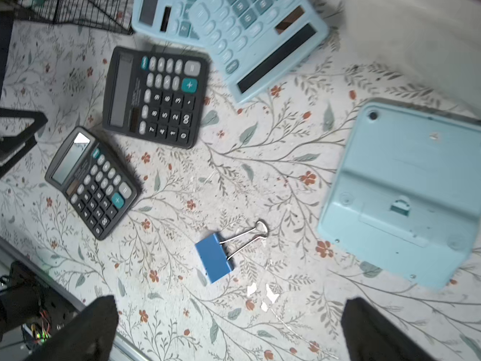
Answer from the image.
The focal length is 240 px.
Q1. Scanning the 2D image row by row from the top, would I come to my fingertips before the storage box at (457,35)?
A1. No

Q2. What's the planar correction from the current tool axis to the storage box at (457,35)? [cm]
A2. 11.4 centimetres to the right, 9.1 centimetres up

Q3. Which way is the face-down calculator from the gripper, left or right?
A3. Right

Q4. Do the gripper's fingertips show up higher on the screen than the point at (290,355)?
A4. Yes

